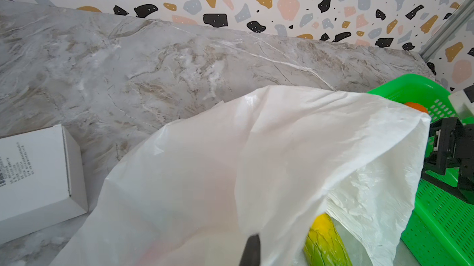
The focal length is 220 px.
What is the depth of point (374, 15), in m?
0.601
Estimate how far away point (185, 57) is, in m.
0.445
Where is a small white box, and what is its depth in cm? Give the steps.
Location: (15, 178)
Edges: (1, 138), (22, 235)
Size in the image = √((22 - 1)² + (235 - 138)²) = 99 px
Real size ≈ 10.0 cm
Depth = focal length · real size / size in the image = 220 · 10.0 / 99 = 22.2 cm
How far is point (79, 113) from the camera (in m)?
0.330
